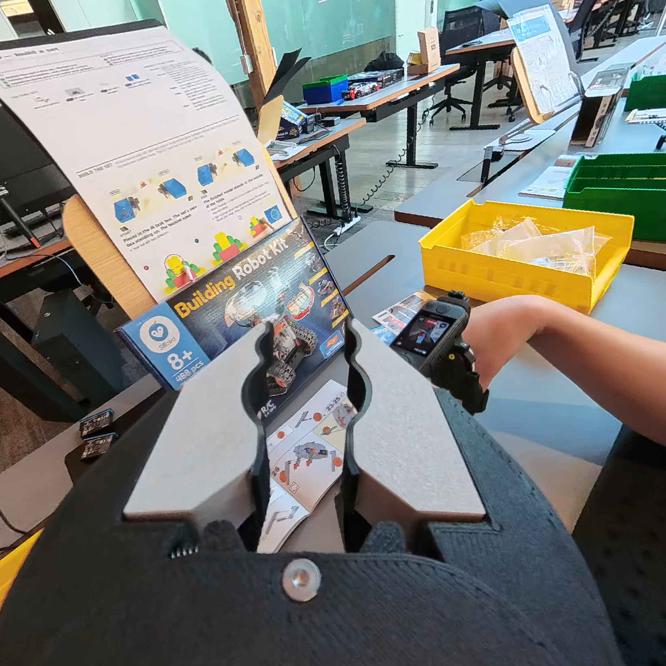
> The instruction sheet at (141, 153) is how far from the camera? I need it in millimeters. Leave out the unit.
440
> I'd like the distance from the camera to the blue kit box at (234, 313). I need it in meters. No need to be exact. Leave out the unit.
0.45
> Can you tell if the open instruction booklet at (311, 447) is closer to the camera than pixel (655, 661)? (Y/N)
N
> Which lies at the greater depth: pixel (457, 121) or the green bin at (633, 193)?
pixel (457, 121)
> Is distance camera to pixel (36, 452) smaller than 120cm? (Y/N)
Y
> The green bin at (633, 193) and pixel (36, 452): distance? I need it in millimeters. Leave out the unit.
1205
